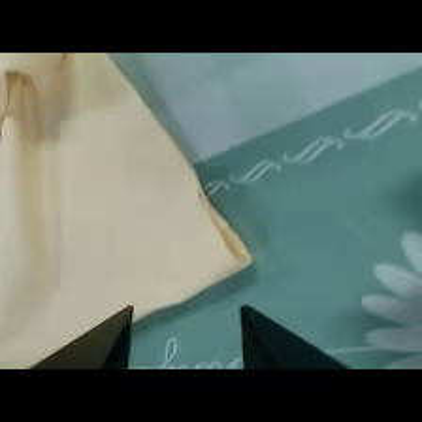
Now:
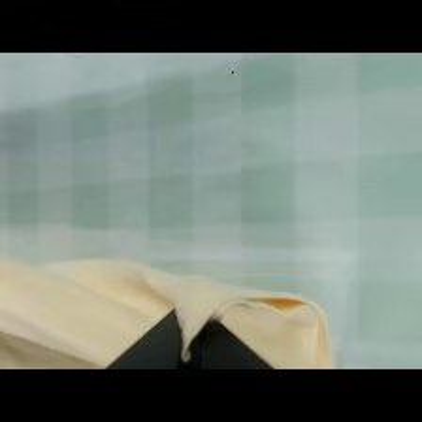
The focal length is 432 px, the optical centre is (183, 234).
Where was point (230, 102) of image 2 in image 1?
out of view
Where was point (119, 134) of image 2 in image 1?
out of view
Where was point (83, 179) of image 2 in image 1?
out of view
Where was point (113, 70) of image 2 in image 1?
out of view
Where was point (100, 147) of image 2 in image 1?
out of view
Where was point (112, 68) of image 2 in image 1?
out of view
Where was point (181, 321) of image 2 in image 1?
moved
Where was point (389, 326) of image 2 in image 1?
out of view
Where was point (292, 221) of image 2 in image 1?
out of view
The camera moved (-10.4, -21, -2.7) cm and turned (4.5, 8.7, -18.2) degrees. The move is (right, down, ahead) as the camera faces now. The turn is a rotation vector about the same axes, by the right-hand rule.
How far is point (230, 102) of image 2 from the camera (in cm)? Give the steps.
In image 1: out of view, so can't triangulate
Estimated depth ~ 32.0 cm
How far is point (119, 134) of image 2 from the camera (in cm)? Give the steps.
In image 1: out of view, so can't triangulate
Estimated depth ~ 36.4 cm
